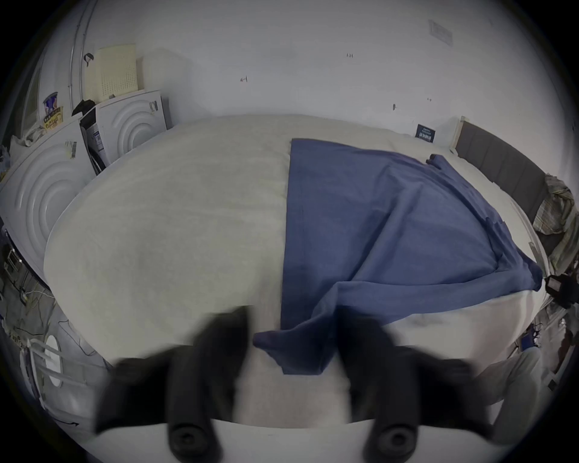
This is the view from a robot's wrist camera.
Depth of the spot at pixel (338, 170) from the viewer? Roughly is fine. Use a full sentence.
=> The picture puts the spot at pixel (338, 170) at a depth of 30 cm.
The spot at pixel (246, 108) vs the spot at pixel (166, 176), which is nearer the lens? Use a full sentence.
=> For the spot at pixel (246, 108) versus the spot at pixel (166, 176), closer to the camera is the spot at pixel (166, 176).
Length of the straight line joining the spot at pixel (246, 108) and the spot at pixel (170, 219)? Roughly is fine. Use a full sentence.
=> A string stretched from the spot at pixel (246, 108) to the spot at pixel (170, 219) would measure 107 cm.
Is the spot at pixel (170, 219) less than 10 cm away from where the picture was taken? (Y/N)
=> N
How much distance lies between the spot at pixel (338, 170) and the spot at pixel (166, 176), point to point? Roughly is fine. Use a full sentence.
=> The real-world distance between the spot at pixel (338, 170) and the spot at pixel (166, 176) is approximately 35 cm.
